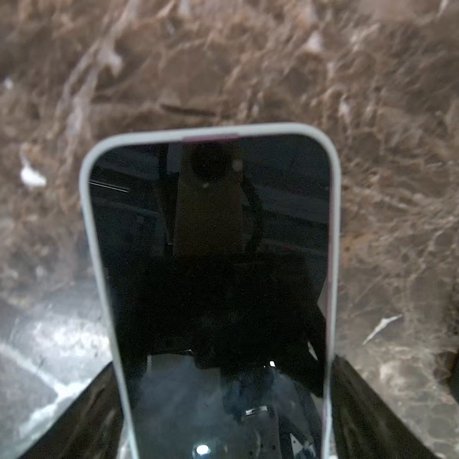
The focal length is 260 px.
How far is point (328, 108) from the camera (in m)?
0.08
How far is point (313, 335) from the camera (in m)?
0.09
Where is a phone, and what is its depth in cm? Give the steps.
Location: (211, 207)
Endpoints: (99, 291), (336, 291)
Size in the image = 336 - 99 = 237 px
True size ≈ 8.3 cm
Depth = focal length · true size / size in the image = 260 · 8.3 / 237 = 9.1 cm
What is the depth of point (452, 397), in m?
0.12
